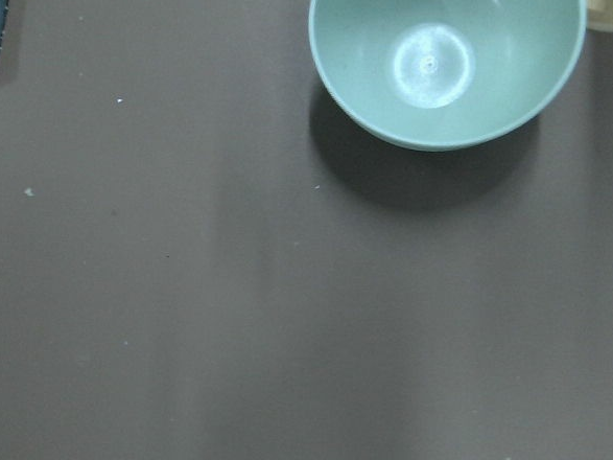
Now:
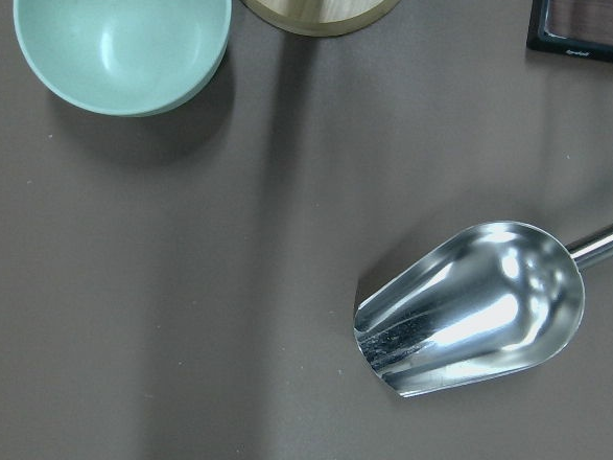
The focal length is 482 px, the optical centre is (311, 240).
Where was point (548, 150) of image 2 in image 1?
out of view
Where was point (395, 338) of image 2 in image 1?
out of view
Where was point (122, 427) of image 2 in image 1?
out of view
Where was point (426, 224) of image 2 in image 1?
out of view
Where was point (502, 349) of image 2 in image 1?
out of view
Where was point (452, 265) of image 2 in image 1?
out of view
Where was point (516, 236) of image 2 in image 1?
out of view
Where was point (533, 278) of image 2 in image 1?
out of view
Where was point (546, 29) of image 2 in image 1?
out of view
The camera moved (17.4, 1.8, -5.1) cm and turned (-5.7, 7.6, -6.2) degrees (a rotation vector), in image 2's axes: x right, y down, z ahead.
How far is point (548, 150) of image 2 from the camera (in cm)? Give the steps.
Same point in image 1: out of view, so can't triangulate
Depth ≈ 35.2 cm
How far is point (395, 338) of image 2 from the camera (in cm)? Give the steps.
Same point in image 1: out of view, so can't triangulate
Depth ≈ 33.8 cm
